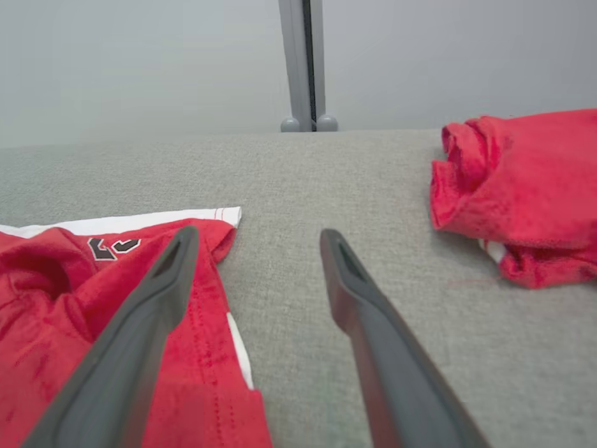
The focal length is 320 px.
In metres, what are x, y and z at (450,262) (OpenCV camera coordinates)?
(0.082, 0.021, 0.179)

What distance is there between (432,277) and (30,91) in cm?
91.4

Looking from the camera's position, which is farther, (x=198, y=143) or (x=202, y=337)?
(x=198, y=143)

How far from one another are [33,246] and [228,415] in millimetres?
131

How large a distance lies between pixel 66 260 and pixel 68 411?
0.444 ft

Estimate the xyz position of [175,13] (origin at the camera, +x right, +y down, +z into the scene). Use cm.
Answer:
(-20.8, -35.8, 49.7)

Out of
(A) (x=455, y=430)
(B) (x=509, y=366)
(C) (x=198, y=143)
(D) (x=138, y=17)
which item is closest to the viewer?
(A) (x=455, y=430)

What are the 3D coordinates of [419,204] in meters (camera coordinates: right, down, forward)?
(0.079, -0.013, 0.217)

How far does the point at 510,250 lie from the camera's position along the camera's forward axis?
0.536 feet

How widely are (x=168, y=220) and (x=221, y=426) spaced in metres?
0.139

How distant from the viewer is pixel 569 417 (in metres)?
0.125

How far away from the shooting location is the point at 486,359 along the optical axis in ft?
0.465

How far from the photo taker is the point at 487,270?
0.569 ft

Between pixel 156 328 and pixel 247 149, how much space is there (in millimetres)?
257

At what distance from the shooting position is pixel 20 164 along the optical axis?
351mm

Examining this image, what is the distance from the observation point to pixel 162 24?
0.512 meters

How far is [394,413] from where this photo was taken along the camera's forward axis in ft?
0.193

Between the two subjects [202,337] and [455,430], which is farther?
[202,337]

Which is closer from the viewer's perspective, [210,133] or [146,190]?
[146,190]

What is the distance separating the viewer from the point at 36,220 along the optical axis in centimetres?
24.3

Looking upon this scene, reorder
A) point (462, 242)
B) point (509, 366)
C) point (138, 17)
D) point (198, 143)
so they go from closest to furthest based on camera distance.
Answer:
point (509, 366) < point (462, 242) < point (198, 143) < point (138, 17)

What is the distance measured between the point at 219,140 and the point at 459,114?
43.4 centimetres

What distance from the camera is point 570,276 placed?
16.0cm
